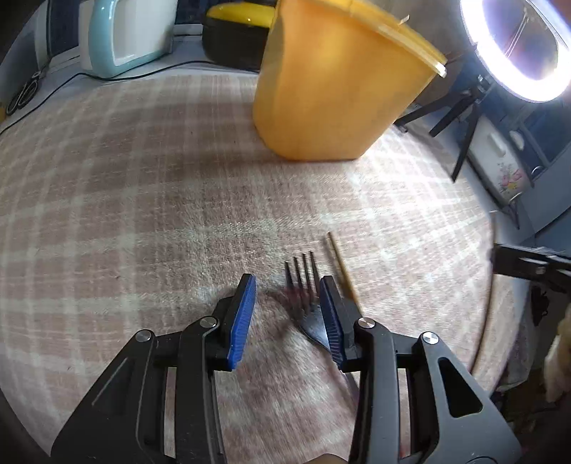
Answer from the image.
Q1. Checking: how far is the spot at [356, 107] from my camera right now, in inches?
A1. Approximately 5.5 in.

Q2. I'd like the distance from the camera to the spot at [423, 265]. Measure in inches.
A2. It's roughly 7.3 in from the lens.

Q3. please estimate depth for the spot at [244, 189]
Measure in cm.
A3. Close to 16.0 cm.

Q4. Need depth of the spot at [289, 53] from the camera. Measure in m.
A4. 0.109 m from the camera.

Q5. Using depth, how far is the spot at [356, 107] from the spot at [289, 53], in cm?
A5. I get 6.2 cm.

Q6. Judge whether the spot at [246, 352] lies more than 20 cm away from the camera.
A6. No

